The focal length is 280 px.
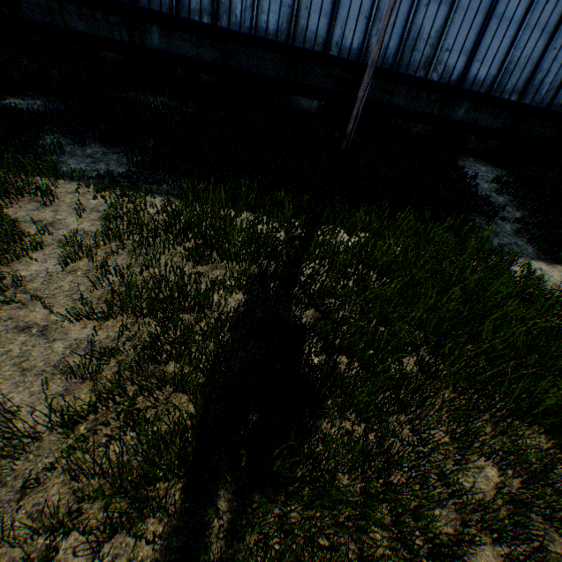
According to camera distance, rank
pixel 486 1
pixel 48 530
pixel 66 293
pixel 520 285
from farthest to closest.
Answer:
1. pixel 486 1
2. pixel 520 285
3. pixel 66 293
4. pixel 48 530

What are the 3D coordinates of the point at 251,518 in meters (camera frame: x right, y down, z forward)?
(-0.24, 1.95, 2.32)

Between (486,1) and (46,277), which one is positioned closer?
(46,277)

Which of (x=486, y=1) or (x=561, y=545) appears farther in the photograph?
(x=486, y=1)

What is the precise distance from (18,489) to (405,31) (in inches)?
622

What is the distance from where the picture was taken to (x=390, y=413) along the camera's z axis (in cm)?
315

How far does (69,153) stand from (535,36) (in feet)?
55.5

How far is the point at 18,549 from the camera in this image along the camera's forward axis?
83.8 inches

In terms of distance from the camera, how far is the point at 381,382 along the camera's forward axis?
3.31m

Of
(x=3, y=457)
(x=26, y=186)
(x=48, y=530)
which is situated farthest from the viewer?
(x=26, y=186)

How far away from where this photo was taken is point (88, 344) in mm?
3344

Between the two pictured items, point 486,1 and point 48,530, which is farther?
point 486,1

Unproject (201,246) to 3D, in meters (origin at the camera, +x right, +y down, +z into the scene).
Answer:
(-1.24, -0.53, 4.45)

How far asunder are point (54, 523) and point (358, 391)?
3026mm

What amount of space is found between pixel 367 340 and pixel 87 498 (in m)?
3.11

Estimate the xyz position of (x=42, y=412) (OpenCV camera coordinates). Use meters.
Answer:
(-2.10, 1.16, 2.51)

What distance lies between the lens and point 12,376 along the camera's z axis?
9.67ft

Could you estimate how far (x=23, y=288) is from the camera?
371 cm

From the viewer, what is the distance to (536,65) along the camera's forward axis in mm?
11566

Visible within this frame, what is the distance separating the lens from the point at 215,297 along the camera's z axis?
4207 mm

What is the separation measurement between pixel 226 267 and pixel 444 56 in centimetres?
1343

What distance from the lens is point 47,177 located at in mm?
5499

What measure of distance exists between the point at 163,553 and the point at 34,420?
5.61 ft
